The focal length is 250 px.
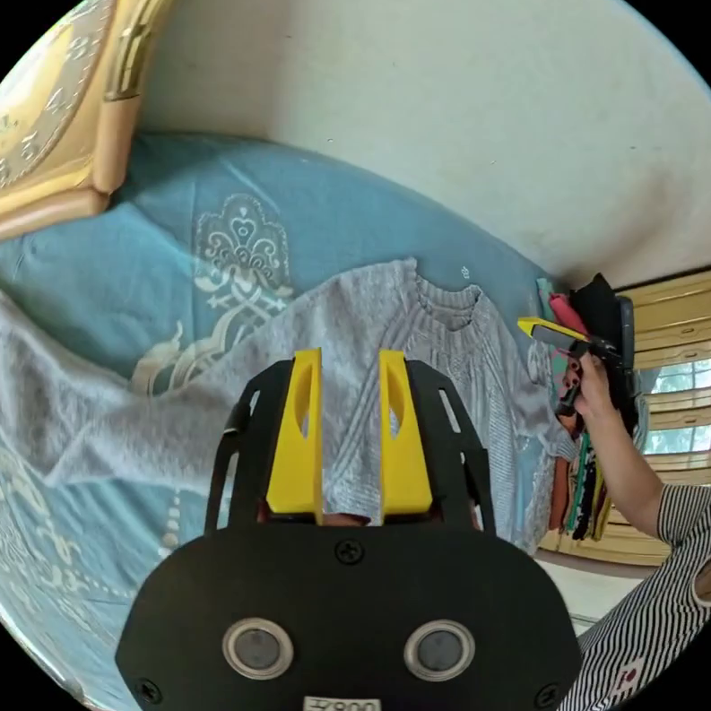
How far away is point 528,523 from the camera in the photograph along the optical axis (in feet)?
1.56

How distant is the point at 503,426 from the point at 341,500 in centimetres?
32.2

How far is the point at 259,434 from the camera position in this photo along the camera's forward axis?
0.08m

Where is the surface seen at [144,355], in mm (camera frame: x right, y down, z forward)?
(-181, -1, 172)

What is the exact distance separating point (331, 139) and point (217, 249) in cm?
22.4

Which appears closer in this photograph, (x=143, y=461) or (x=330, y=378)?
(x=143, y=461)

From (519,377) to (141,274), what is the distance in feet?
2.05

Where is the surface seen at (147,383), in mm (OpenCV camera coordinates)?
(-177, 23, 171)

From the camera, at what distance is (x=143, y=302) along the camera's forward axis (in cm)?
17.4

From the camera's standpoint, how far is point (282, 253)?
0.25 metres

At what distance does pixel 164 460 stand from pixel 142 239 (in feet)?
0.66

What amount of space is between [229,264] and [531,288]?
2.392 feet

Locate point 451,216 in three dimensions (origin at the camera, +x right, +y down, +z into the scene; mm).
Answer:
(187, -269, 429)

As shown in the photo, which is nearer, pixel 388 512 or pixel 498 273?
pixel 388 512

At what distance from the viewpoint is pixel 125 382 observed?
0.529ft

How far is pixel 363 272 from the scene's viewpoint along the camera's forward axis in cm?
28.7

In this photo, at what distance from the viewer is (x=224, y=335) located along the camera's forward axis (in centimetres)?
20.9

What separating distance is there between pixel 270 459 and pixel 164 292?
0.20 meters

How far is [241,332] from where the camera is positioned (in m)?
0.22

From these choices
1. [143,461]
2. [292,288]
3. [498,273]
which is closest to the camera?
[143,461]

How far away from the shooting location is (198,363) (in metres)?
0.20

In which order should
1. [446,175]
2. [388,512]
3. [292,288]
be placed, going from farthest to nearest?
[446,175]
[292,288]
[388,512]
